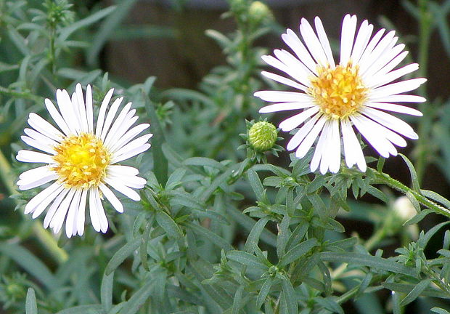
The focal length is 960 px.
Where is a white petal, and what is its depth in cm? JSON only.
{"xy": [283, 96], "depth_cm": 15.7}
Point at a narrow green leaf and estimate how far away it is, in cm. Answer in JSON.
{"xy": [367, 262], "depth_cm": 16.2}
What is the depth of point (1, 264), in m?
0.227
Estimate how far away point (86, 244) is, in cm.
22.0
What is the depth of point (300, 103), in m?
0.160
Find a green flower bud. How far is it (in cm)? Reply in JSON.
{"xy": [262, 136], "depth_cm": 16.3}
